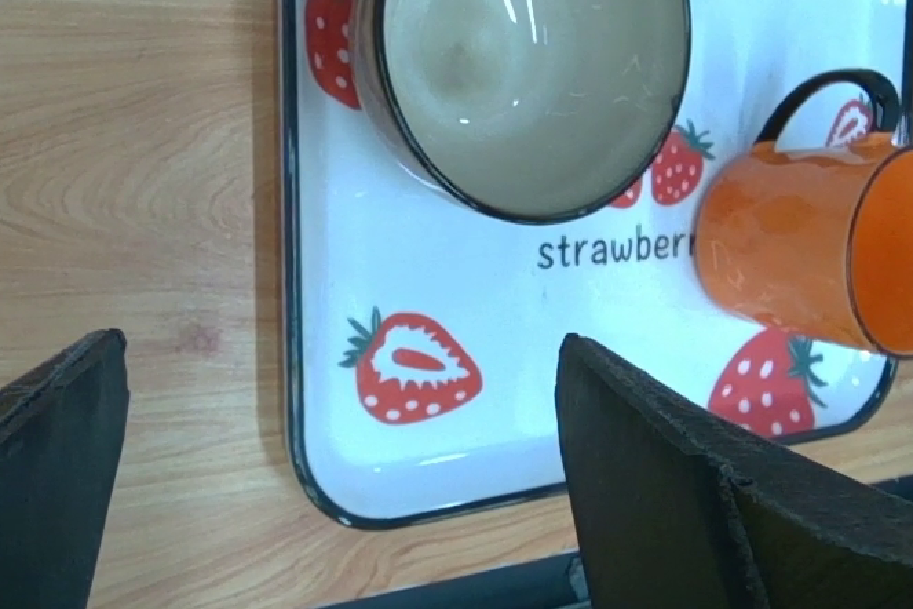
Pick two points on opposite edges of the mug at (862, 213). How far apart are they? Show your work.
Actual span ≈ 9.3 cm
Endpoints: (780, 329), (910, 146)
Span in the image = sqrt((910 - 780)^2 + (329 - 146)^2) = 224 px
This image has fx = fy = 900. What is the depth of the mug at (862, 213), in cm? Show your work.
Depth = focal length * actual span / span in the image = 900 * 9.3 / 224 = 37.4 cm
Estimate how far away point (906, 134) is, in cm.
47.7
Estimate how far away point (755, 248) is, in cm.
39.7
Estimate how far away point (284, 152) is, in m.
0.325
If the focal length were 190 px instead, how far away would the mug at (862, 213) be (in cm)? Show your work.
Depth = focal length * actual span / span in the image = 190 * 9.3 / 224 = 7.9 cm
